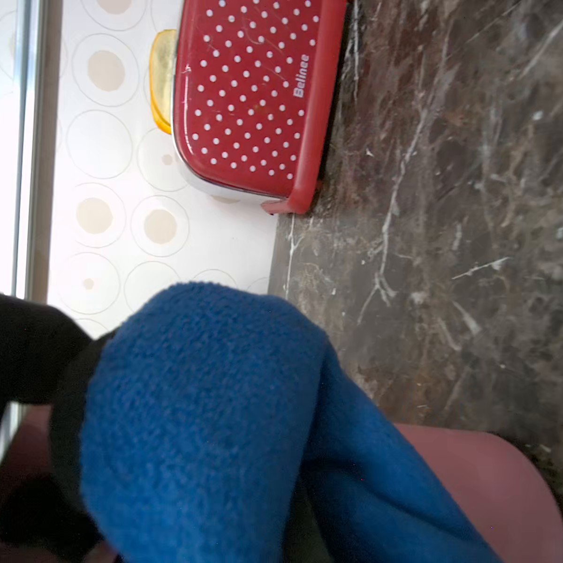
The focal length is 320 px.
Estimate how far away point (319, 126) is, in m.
0.377
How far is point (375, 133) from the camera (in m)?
0.303
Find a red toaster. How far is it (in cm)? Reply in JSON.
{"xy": [259, 49], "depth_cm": 35.6}
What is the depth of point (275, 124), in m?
0.373
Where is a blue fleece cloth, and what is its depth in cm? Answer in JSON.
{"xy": [224, 393], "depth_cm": 5.9}
